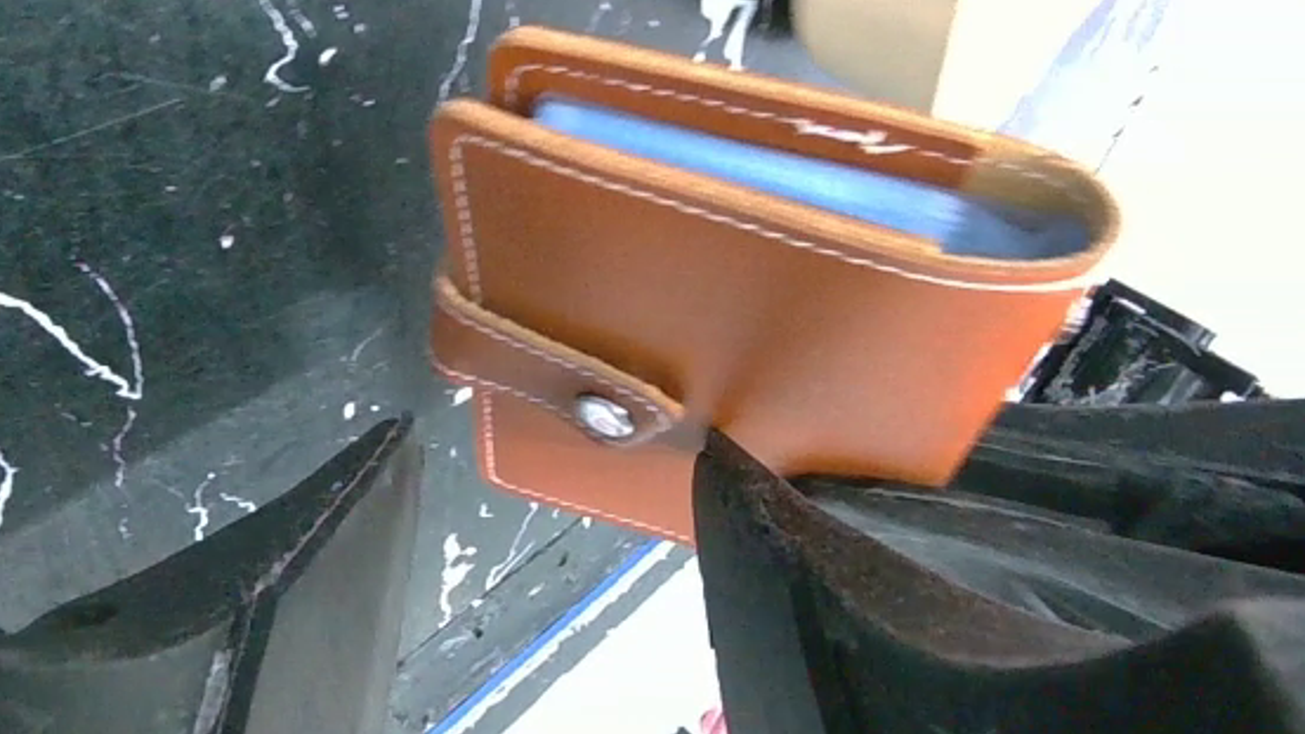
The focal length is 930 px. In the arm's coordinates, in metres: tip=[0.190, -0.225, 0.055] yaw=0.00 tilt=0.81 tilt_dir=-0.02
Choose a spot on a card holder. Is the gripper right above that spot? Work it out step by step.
Card holder: at (808, 272)
Where the gripper would land: (529, 414)
Gap right in the image ≈ 0.012 m
Gap up in the image ≈ 0.051 m
Image right, in the arm's axes = (cos(yaw), sin(yaw)) = (cos(0.00), sin(0.00)) = (1.000, 0.000)
Image up, in the arm's axes = (-sin(yaw), cos(yaw)) = (0.000, 1.000)
Move = gap right · image right + gap up · image up = 0.012 · (1.000, 0.000) + 0.051 · (0.000, 1.000) = (0.012, 0.051) m
Target = tip + move = (0.190, -0.225) + (0.012, 0.051) = (0.202, -0.174) m
Distance to move = √(0.012² + 0.051²) = 0.052 m
Lined up (within 0.02 m)? 0.052 ≥ 0.02, so no
